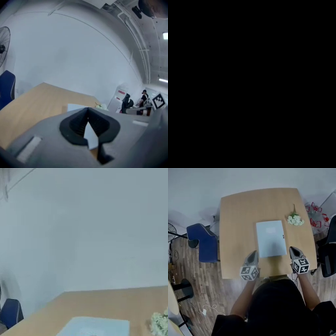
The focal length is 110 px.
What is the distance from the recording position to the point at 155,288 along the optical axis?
619 mm

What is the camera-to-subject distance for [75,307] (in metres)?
0.605

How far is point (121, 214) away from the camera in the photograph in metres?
0.737

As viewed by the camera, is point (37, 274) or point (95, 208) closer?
point (95, 208)

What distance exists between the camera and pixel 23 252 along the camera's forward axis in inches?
46.26

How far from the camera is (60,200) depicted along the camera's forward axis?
93.5 cm

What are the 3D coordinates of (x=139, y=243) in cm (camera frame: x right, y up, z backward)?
(35.6, 7.0, -69.4)

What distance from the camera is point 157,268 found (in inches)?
25.42

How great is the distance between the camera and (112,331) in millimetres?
273

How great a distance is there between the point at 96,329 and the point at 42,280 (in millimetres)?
908

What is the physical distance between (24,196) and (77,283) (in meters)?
1.066

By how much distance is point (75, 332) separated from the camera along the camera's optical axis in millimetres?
304

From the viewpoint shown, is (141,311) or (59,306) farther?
(59,306)

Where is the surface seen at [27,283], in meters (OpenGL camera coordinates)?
(-0.658, -0.340, -1.194)

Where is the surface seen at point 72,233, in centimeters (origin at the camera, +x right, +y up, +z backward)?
(-9.2, 14.6, -90.1)

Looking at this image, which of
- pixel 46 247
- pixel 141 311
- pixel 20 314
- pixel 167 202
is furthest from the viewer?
pixel 46 247

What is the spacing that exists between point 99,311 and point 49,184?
3.622 feet

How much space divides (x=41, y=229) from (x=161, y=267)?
102.0 cm

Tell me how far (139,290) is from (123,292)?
10.4 cm

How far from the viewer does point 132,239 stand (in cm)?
71.5

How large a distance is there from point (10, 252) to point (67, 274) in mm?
880

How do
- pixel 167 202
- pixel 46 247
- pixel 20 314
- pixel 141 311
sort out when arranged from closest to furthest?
pixel 141 311 < pixel 167 202 < pixel 20 314 < pixel 46 247
